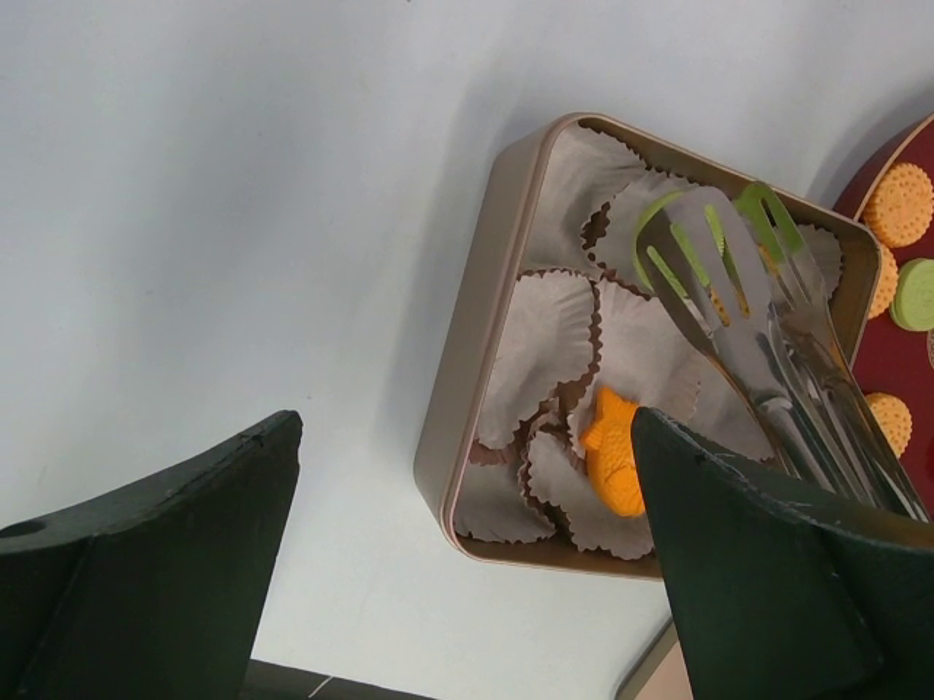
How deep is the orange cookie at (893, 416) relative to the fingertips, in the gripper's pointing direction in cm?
10.8 centimetres
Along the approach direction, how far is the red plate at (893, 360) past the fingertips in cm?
13.9 centimetres
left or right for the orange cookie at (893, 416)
right
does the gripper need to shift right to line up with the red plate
yes
